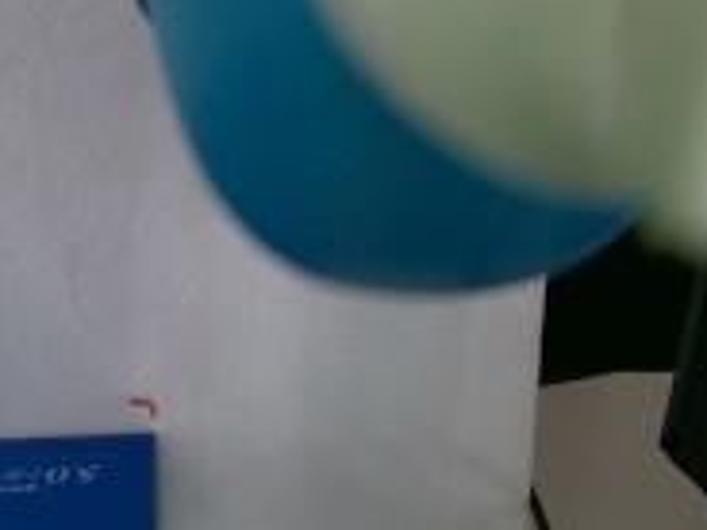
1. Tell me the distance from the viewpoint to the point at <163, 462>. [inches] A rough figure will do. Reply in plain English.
From the lens, the point at <163, 462> is about 12 in away.
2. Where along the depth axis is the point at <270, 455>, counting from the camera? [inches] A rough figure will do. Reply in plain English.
The point at <270, 455> lies at roughly 12 in from the camera.
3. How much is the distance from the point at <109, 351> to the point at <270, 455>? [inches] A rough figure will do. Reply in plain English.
Between the point at <109, 351> and the point at <270, 455>, the distance is 3 in.
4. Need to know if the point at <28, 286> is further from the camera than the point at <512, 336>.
No
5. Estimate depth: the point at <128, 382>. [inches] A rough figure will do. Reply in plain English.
From the viewpoint of this photo, the point at <128, 382> is 11 in away.
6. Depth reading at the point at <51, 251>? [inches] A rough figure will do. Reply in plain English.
The depth at the point at <51, 251> is 10 in.
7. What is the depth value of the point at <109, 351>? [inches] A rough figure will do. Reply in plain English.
Relative to the camera, the point at <109, 351> sits at a depth of 11 in.
